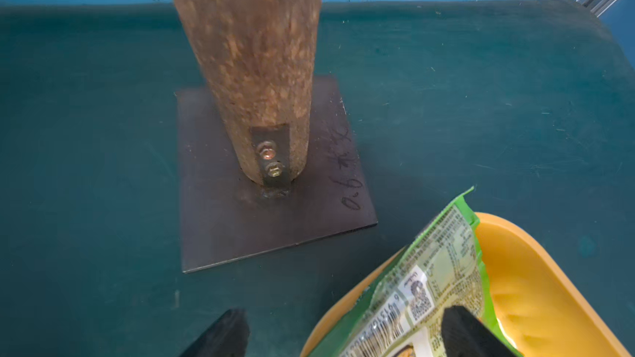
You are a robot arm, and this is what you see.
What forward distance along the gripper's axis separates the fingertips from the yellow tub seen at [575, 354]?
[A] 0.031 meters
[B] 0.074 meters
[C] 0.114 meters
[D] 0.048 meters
A
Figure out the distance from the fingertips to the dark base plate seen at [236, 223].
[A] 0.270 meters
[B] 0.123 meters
B
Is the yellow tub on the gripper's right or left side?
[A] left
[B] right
B
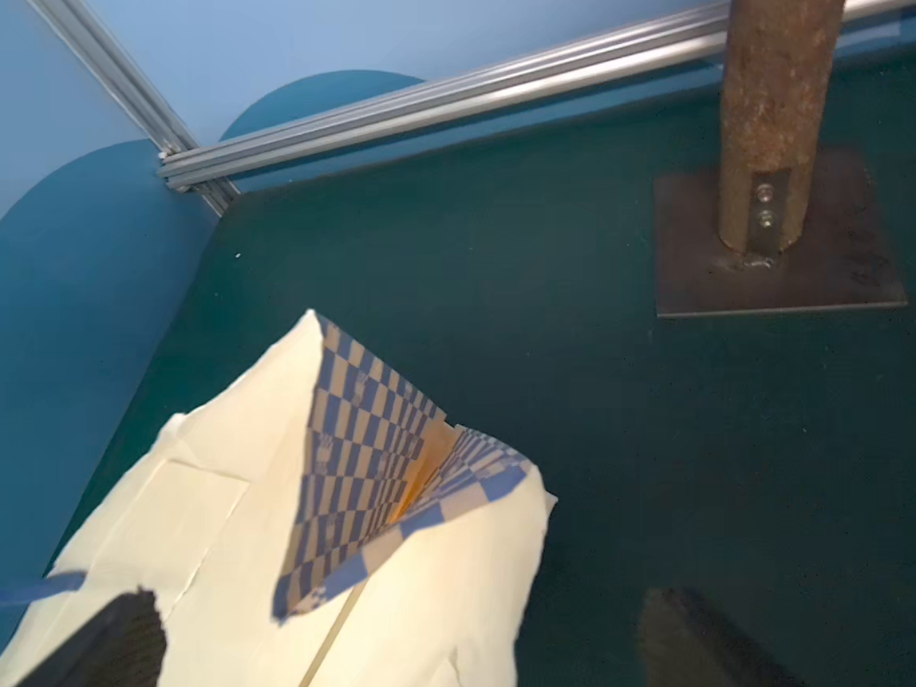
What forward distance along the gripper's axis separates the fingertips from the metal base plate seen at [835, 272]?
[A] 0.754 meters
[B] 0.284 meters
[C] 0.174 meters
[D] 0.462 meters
B
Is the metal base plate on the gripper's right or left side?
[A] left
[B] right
B
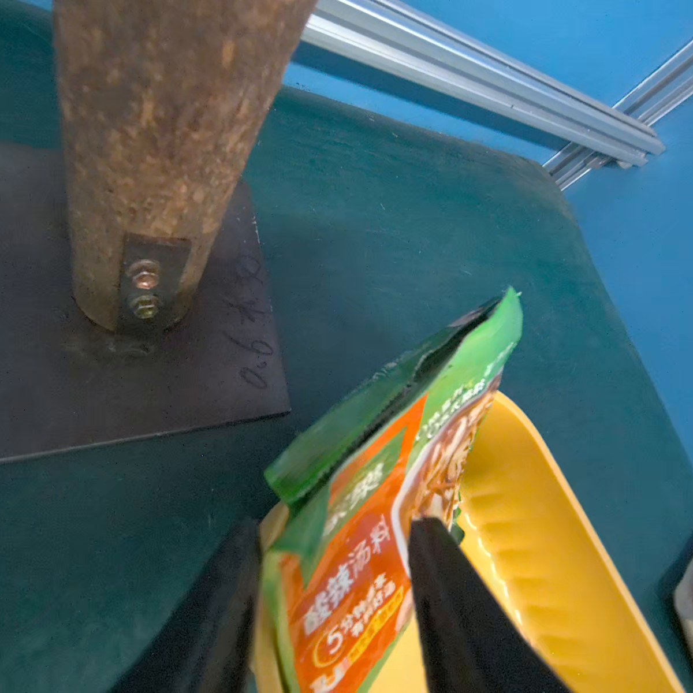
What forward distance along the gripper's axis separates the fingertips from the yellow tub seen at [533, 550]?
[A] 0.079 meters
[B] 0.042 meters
A
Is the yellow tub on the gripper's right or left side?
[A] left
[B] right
B
